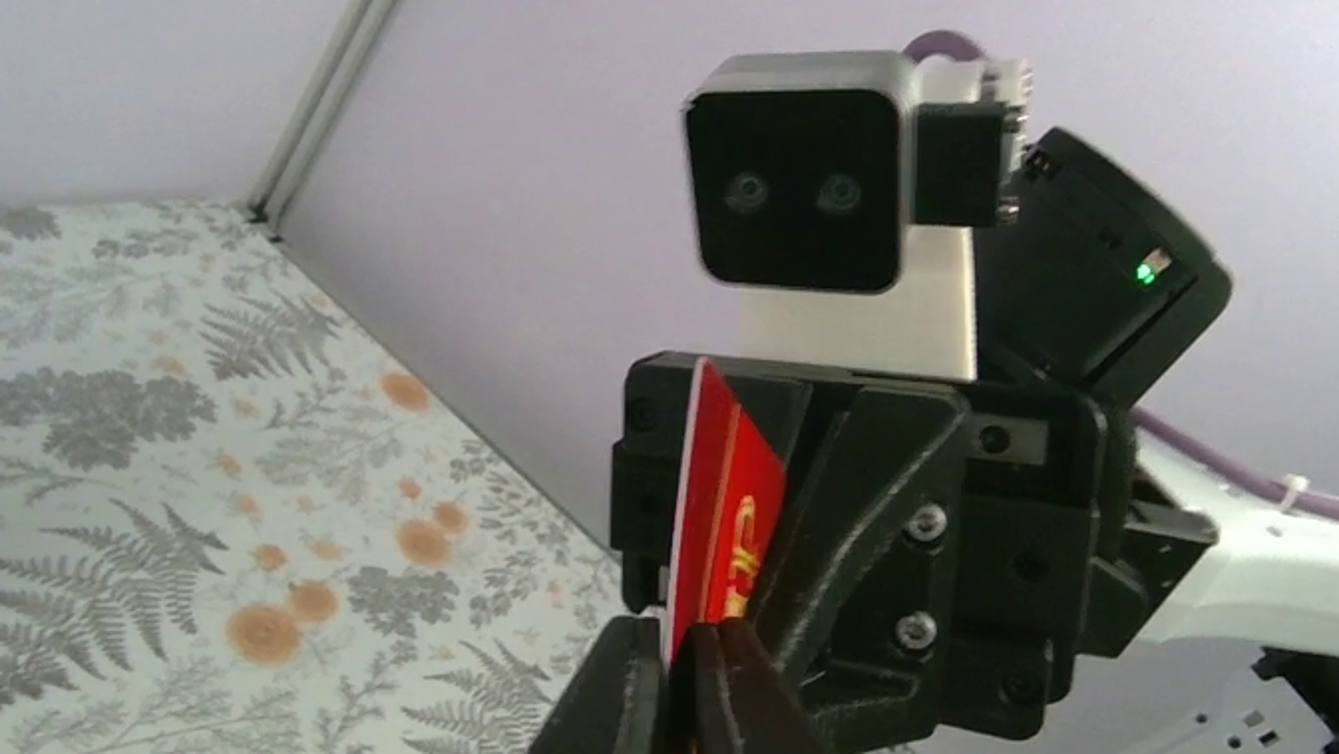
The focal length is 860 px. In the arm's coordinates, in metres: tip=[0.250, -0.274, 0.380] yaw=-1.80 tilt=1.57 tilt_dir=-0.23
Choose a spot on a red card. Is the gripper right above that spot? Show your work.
Red card: at (733, 466)
Where the gripper would land: (680, 665)
Error right in the image ≈ -0.003 m
Error up in the image ≈ 0.019 m
Image right, in the arm's axes = (cos(yaw), sin(yaw)) = (cos(-1.80), sin(-1.80)) = (-0.227, -0.974)
Image up, in the arm's axes = (-sin(yaw), cos(yaw)) = (0.974, -0.227)
Move = error right * image right + error up * image up = -0.003 * (-0.227, -0.974) + 0.019 * (0.974, -0.227) = (0.019, -0.001) m
Goal = tip + move = (0.250, -0.274) + (0.019, -0.001) = (0.269, -0.275) m
Distance to move = sqrt(0.019^2 + (-0.001)^2) = 0.019 m
Lined up (within 0.02 m)? 0.019 < 0.02, so yes
